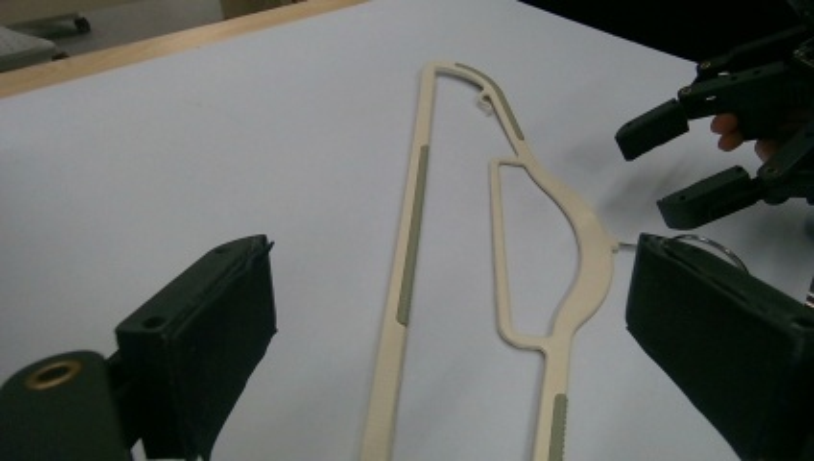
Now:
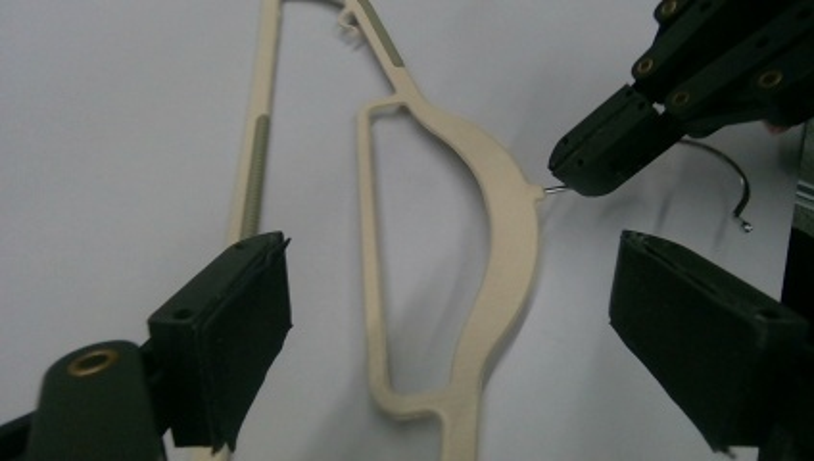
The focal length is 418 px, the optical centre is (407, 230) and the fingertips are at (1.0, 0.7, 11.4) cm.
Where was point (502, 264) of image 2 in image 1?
[589, 276]
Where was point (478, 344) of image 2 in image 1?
[571, 318]
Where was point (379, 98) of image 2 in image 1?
[505, 157]
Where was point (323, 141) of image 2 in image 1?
[466, 173]
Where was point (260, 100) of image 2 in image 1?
[422, 135]
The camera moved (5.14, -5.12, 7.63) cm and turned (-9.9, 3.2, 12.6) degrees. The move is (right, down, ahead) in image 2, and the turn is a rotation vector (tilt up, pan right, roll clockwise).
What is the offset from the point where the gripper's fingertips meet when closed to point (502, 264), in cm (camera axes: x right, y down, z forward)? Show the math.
In image 1: (589, 276)
Lens distortion: small
Corrected for the turn = (589, 276) rotated by (9.9, -3.2, -12.6) degrees = (560, 166)
Disparity in y = 166 − 264 = -98 px
Pixels from centre = 166 − 230 = -64 px
Depth = (focal length × move down − pixels from centre × move ahead) ÷ disparity = (418 × (-5.12) − (-64) × 7.63) ÷ (-98) = (-2140.16 − (-488.32)) ÷ (-98) = -1651.84 ÷ (-98) = 16.9 cm
Right of the camera = (x − centre x) × depth ÷ focal length = (502 − 407) × 16.9 ÷ 418 = 3.8 cm
Down from the camera = (y − centre y) × depth ÷ focal length = (264 − 230) × 16.9 ÷ 418 = 1.4 cm
Offset = (right, down, depth) − fingertips = (3.8, 1.4, 16.9) − (1.0, 0.7, 11.4) = (2.8, 0.7, 5.5) cm
Would closing now pinch that exact spot? no
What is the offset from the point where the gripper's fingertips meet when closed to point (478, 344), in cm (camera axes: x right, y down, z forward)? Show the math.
In image 1: (571, 318)
Lens distortion: small
Corrected for the turn = (571, 318) rotated by (9.9, -3.2, -12.6) degrees = (550, 210)
Disparity in y = 210 − 344 = -134 px
Pixels from centre = 210 − 230 = -20 px
Depth = (focal length × move down − pixels from centre × move ahead) ÷ disparity = (418 × (-5.12) − (-20) × 7.63) ÷ (-134) = (-2140.16 − (-152.6)) ÷ (-134) = -1987.56 ÷ (-134) = 14.8 cm
Right of the camera = (x − centre x) × depth ÷ focal length = (478 − 407) × 14.8 ÷ 418 = 2.5 cm
Down from the camera = (y − centre y) × depth ÷ focal length = (344 − 230) × 14.8 ÷ 418 = 4.0 cm
Offset = (right, down, depth) − fingertips = (2.5, 4.0, 14.8) − (1.0, 0.7, 11.4) = (1.5, 3.3, 3.4) cm
Would closing now pinch that exact spot? no
